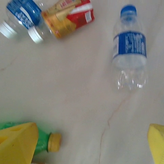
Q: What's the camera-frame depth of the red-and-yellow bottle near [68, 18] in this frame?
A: ~9.7 inches
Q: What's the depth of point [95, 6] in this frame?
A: ~11.6 inches
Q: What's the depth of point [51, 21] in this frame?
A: ~9.7 inches
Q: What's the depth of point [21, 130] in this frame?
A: ~3.1 inches
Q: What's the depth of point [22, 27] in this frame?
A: ~11.1 inches
